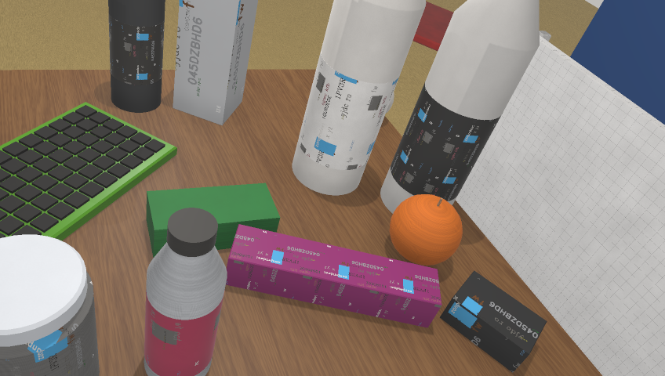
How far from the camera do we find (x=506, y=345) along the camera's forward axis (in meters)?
0.48

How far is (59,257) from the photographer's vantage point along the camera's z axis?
1.032 feet

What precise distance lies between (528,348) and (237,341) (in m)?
0.26

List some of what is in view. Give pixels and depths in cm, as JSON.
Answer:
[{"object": "box", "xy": [333, 276], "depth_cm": 46.9}, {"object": "bottle", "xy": [184, 297], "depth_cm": 32.5}]

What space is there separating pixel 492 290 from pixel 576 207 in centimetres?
35.0

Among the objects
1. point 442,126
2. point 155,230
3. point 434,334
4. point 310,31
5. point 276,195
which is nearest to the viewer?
point 155,230

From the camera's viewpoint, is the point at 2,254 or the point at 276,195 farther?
the point at 276,195

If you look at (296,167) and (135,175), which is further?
(296,167)

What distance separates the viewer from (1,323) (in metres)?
0.28

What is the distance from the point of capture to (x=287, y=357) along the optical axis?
1.440 feet

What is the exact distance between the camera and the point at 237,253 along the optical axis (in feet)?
1.51

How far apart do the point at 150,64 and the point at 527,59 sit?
41.7 centimetres

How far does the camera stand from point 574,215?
0.79 metres

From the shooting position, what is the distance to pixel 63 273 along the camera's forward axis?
1.007 feet

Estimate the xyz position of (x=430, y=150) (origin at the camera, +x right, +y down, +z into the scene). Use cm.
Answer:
(10.4, -4.1, 54.9)

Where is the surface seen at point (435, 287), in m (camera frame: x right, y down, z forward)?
(0.098, 0.095, 0.491)

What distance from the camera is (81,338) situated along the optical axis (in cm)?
31.6

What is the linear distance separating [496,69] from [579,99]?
348mm
